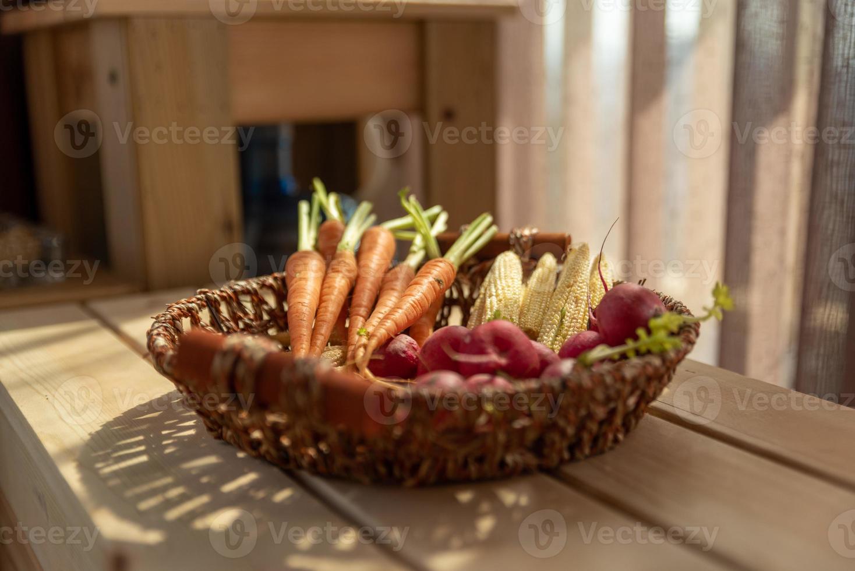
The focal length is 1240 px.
How much is the width of the baby corn at (568, 300), in m? Tell me briefly.
Answer: Maybe 0.025 meters.
the bunch of carrots broader than 0.3 meters
Answer yes or no.
Answer: no
Range to the wicker basket, in m? Tell me briefly.
Answer: Roughly 0.673 meters from the viewpoint.
